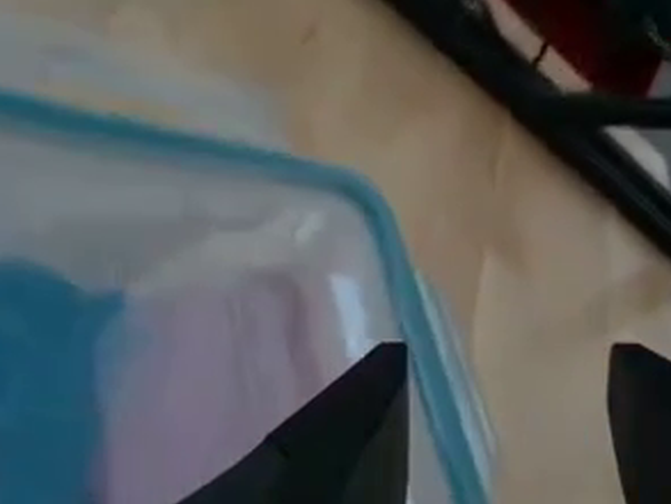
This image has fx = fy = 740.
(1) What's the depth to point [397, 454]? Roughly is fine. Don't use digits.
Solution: four inches
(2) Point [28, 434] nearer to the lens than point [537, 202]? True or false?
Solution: true
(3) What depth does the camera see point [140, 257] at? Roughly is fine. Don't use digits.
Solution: thirteen inches
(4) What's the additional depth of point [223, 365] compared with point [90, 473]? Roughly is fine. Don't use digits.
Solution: two inches
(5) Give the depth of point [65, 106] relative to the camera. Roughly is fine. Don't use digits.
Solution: fourteen inches
